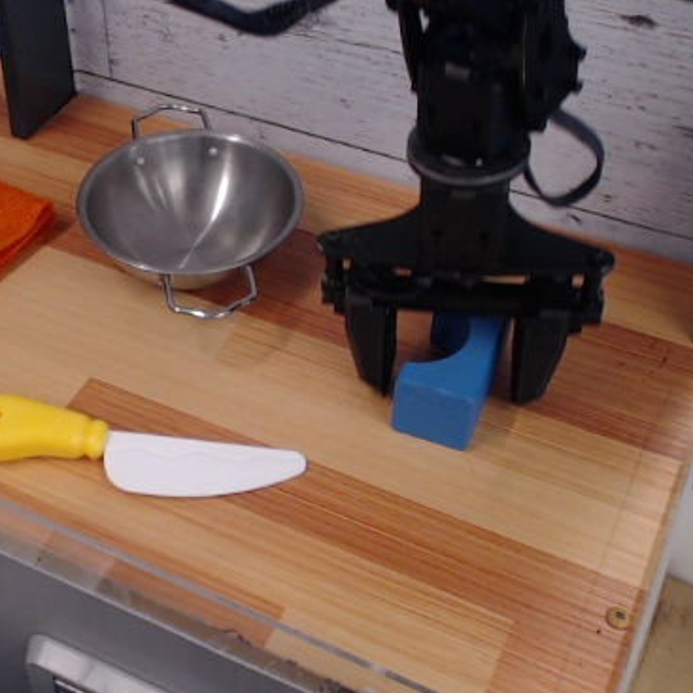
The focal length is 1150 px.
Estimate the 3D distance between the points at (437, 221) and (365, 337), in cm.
6.0
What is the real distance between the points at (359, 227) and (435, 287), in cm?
3.5
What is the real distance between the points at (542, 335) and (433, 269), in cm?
4.7
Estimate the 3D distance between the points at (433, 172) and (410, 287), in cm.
6.5
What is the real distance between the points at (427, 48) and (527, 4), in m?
0.044
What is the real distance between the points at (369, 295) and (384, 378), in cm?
4.3
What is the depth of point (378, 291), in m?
0.421
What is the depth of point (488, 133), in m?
0.354
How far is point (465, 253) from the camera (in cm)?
39.4
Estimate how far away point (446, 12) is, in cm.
32.8
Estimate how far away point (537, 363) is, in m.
0.419
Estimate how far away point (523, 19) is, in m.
0.321
